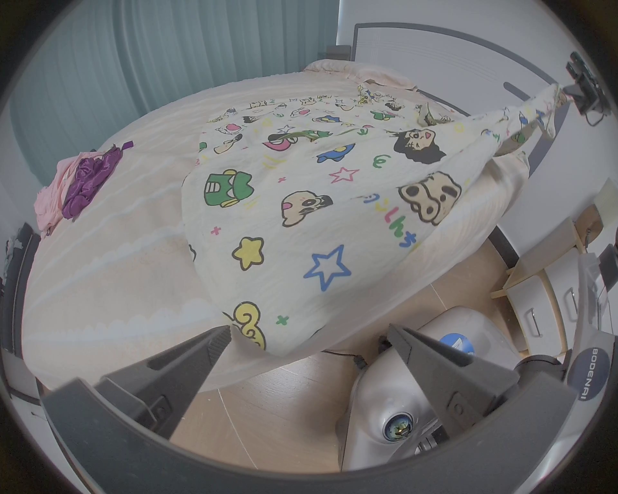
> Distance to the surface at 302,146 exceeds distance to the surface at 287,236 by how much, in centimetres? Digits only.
5.4
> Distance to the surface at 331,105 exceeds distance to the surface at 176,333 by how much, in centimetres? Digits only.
19.9
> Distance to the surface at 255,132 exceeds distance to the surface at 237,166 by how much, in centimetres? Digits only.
5.6
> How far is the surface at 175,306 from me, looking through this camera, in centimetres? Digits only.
9.7
